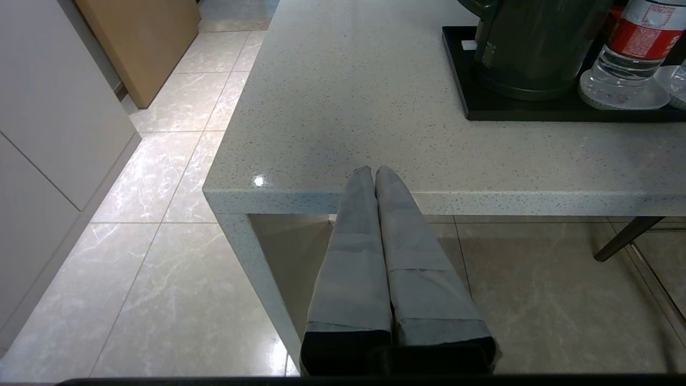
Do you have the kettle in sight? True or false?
True
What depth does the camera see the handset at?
Not found
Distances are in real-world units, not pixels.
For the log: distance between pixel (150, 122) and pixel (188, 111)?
Around 0.23 m
